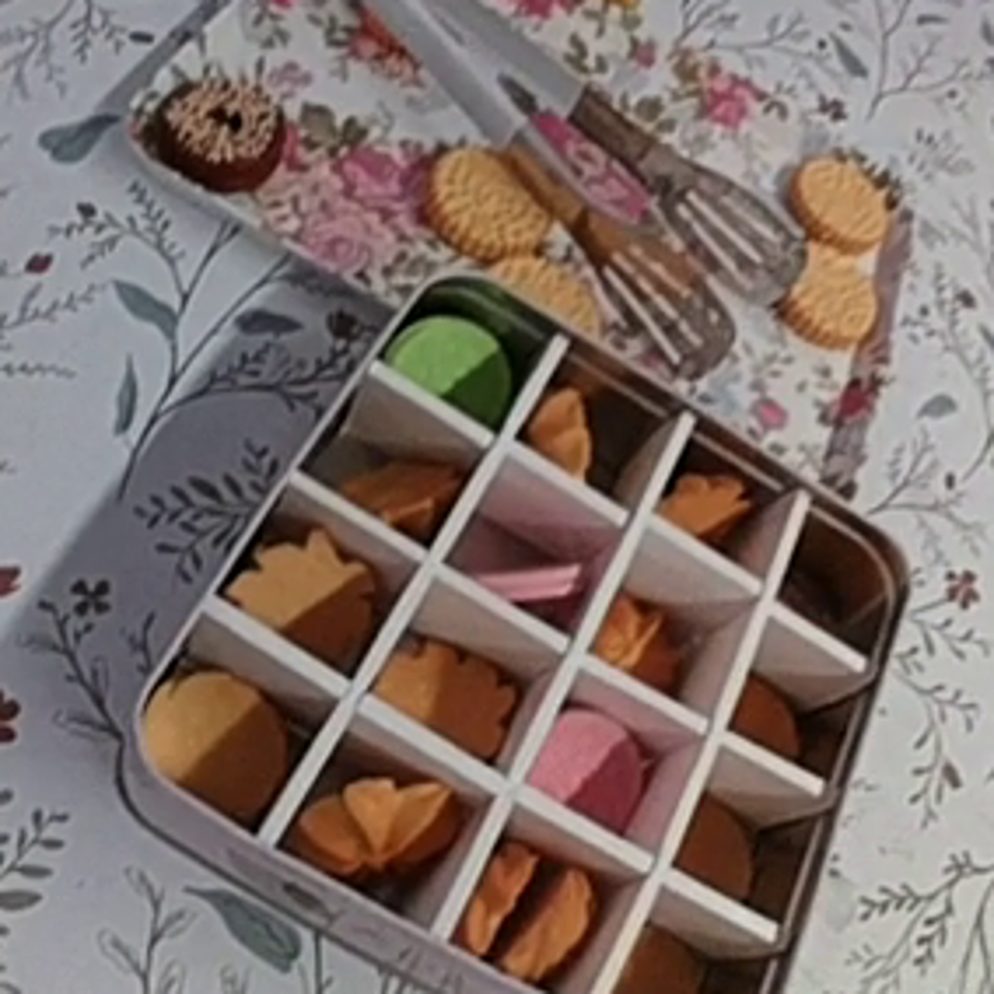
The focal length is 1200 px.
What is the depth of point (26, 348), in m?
0.35
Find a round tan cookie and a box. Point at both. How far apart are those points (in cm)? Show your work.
Round tan cookie: pixel (484, 211), depth ~ 43.0 cm
Box: pixel (785, 607), depth ~ 34.4 cm
Difference across the image ~ 15.7 cm
Depth difference = 43.0 - 34.4 = 8.6 cm
Distance = sqrt(difference across the image**2 + depth difference**2) = sqrt(15.7**2 + 8.6**2) = 17.9 cm
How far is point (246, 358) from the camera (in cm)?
38.2
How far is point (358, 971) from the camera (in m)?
0.30
